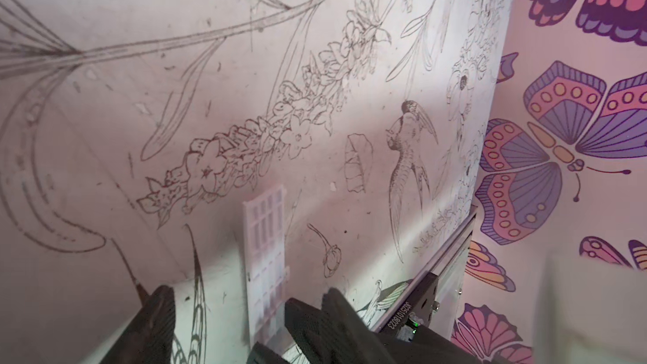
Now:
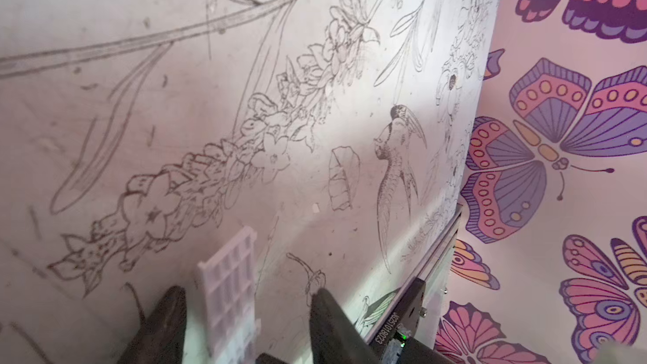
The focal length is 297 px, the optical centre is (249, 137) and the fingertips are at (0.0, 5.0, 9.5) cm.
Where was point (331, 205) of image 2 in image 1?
[347, 186]
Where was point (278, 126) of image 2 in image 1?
[303, 110]
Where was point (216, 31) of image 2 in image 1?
[257, 29]
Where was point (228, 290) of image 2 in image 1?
[264, 231]
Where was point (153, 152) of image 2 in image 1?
[208, 121]
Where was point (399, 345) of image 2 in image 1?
[410, 331]
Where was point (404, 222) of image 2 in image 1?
[415, 213]
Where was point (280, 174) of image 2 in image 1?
[303, 151]
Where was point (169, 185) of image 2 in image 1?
[219, 149]
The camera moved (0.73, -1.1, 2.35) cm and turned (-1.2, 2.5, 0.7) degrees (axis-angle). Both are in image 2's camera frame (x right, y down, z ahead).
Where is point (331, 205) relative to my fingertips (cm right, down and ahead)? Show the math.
Same point in image 1: (347, 186)
Lens distortion: small
With the camera's turn undone = (347, 186) rotated by (1.2, -2.5, -0.7) degrees = (333, 178)
Disparity in y = 178 − 205 = -27 px
Pixels from centre = 178 − 137 = 41 px
Depth = (focal length × move down − pixels from centre × move ahead) / disparity = (297 × (-1.1) − 41 × 2.35) / (-27) = (-326.7 − 96.35) / (-27) = -423.05 / (-27) = 15.7 cm
Right of the camera ≈ 4.3 cm
Down from the camera ≈ 3.4 cm
From the fingertips = (right, down, depth) − fingertips = (4.3, 3.4, 15.7) − (0.0, 5.0, 9.5) = (4.3, -1.6, 6.2) cm
Between the fingers? no
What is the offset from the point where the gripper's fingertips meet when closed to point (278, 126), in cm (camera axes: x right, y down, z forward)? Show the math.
Same point in image 1: (303, 110)
Lens distortion: small, but non-square pixels can throw off triangulation
Depth ≈ 11.8 cm
Right of the camera = (x − centre x) × depth / focal length = (278 − 249) × 11.8 / 297 = 1.2 cm
Down from the camera = (y − centre y) × depth / focal length = (126 − 137) × 11.8 / 297 = -0.4 cm
From the fingertips = (right, down, depth) − fingertips = (1.2, -0.4, 11.8) − (0.0, 5.0, 9.5) = (1.2, -5.4, 2.3) cm
Between the fingers? no
